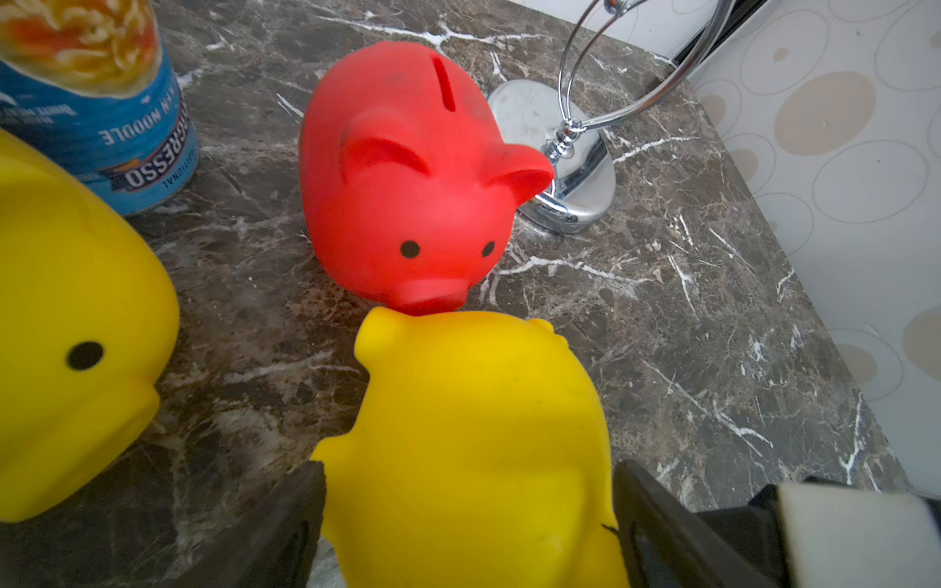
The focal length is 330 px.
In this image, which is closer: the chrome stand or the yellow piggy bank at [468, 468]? The yellow piggy bank.
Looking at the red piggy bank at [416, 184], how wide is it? 100 mm.
